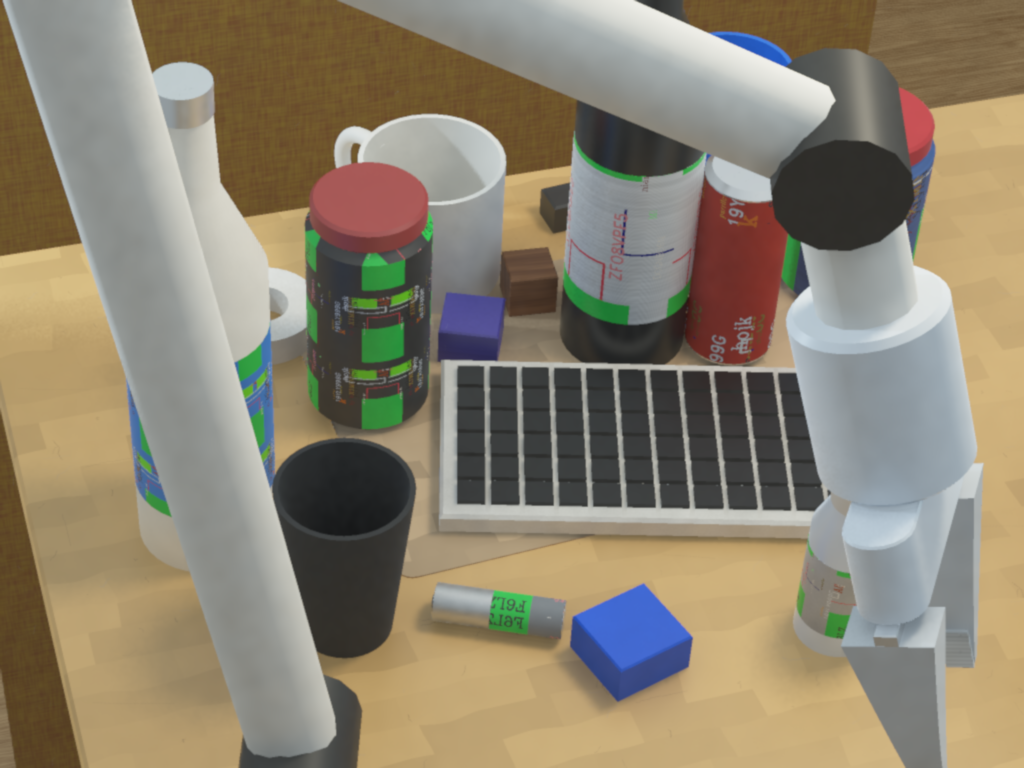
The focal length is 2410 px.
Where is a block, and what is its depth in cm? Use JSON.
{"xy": [471, 328], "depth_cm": 143.0}
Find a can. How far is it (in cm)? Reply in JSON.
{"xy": [734, 267], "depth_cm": 139.7}
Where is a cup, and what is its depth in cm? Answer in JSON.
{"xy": [346, 567], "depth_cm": 121.3}
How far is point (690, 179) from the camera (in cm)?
135.8
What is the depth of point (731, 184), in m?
1.366
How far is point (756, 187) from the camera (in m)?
1.365
